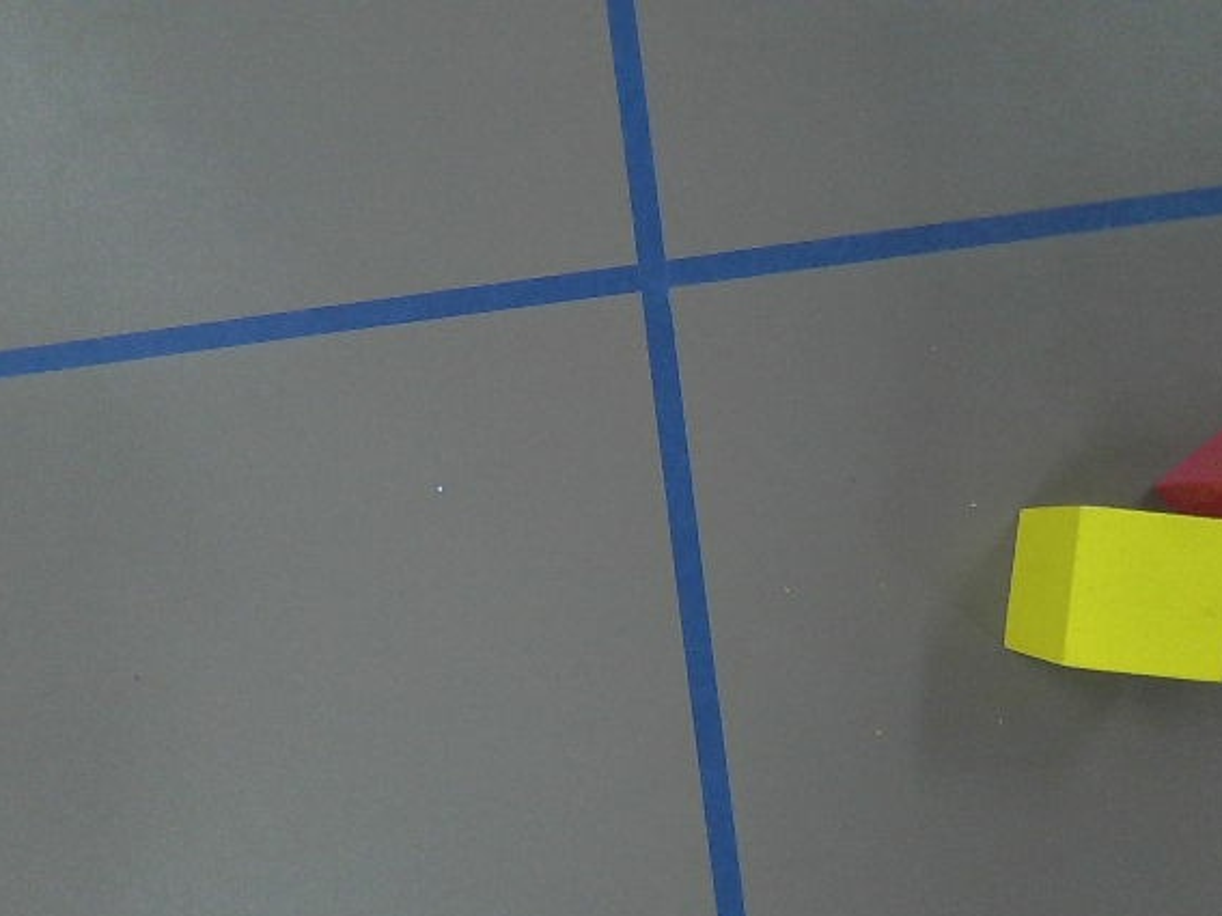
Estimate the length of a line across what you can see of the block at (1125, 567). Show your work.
Actual size ≈ 4.9 cm
Endpoints: (1115, 671), (1132, 511)
Size in the image = √((1132 − 1115)² + (671 − 511)²) = 161 px
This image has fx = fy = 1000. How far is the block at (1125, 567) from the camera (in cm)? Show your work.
Distance from the camera = focal length × actual size / size in the image = 1000 × 4.9 / 161 = 30.4 cm
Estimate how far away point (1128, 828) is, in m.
0.352
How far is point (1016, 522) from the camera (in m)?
0.354
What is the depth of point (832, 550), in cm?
35.9
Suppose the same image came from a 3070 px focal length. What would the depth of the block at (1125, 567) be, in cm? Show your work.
Distance from the camera = focal length × actual size / size in the image = 3070 × 4.9 / 161 = 93.4 cm
